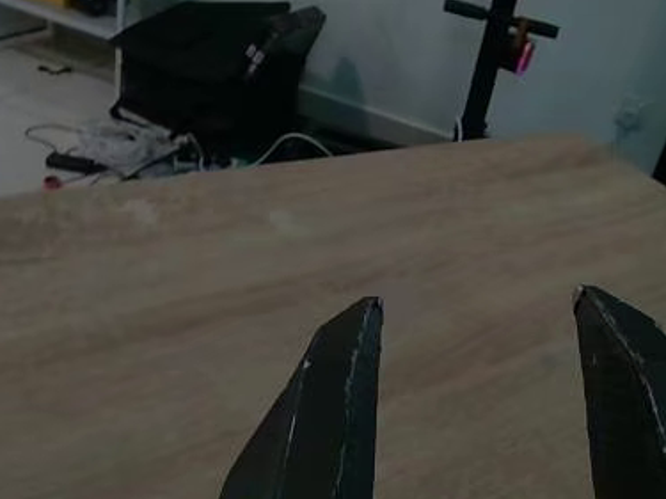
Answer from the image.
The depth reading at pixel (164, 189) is 53.2 cm.
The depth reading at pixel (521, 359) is 42.9 cm.
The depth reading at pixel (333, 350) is 9.2 cm.
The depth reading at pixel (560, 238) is 55.3 cm.
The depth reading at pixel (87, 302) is 42.7 cm.
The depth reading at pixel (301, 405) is 8.3 cm.
